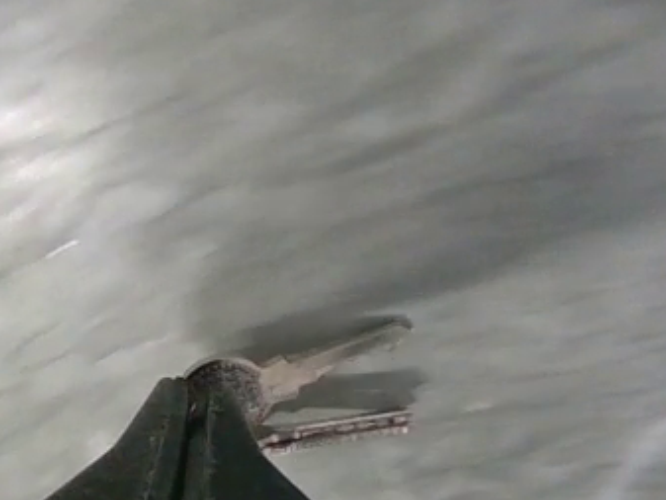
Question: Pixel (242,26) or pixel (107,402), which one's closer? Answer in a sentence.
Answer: That would be pixel (242,26).

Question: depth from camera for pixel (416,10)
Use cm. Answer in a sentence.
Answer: That's 12.6cm.

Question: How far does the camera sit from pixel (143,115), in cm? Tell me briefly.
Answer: Depth: 13.3cm.

